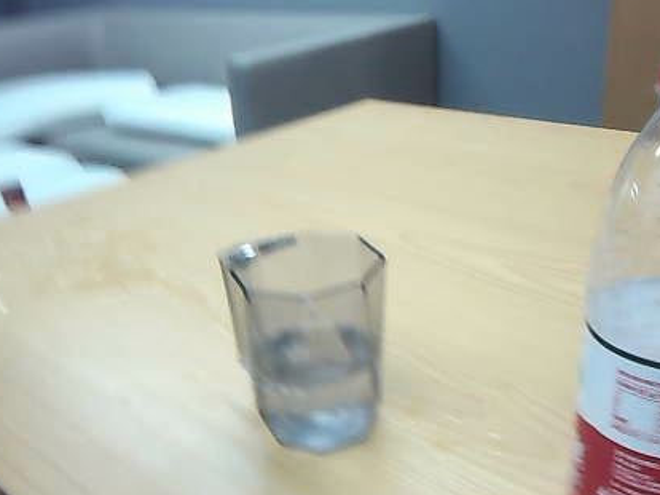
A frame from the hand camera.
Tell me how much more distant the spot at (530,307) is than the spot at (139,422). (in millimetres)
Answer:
89 millimetres.
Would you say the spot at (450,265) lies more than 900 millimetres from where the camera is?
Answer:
Nope.
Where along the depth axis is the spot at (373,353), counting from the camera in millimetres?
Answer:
392 millimetres.
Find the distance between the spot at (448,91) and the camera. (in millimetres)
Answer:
2207 millimetres.
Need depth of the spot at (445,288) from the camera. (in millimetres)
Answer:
553 millimetres.
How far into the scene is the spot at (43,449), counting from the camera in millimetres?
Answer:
413 millimetres.
